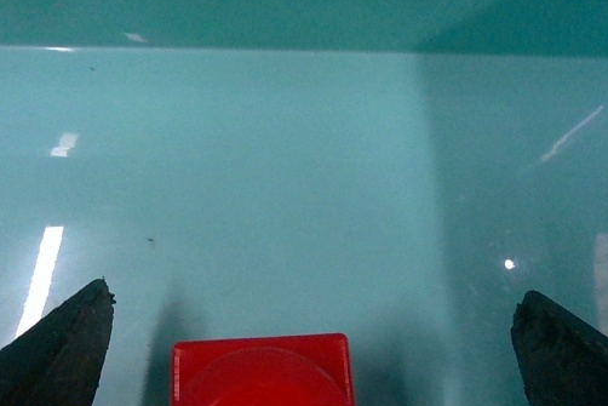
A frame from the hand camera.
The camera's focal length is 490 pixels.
From the fingertips, the distance to the red block near (257, 402) comes to 36 mm.
